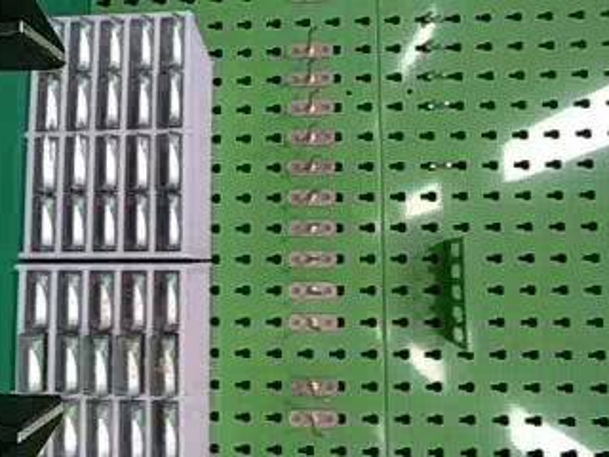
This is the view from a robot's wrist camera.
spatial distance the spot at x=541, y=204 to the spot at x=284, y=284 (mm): 425
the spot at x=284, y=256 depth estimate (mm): 660
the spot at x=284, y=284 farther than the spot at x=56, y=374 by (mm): 174
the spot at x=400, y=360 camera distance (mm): 651
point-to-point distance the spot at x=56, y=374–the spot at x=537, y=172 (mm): 756
